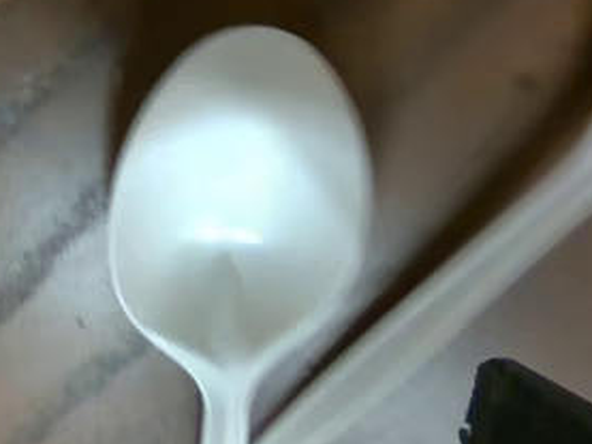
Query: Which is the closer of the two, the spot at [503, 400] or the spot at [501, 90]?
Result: spot at [503, 400]
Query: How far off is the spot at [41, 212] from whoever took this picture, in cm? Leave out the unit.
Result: 10.6
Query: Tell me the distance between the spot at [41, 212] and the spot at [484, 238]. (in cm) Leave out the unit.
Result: 7.7
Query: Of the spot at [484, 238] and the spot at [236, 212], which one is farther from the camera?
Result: spot at [484, 238]
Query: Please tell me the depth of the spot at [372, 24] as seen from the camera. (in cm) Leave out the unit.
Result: 10.4
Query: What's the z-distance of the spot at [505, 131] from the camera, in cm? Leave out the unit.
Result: 12.0
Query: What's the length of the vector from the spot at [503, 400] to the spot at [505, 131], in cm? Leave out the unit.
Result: 4.6
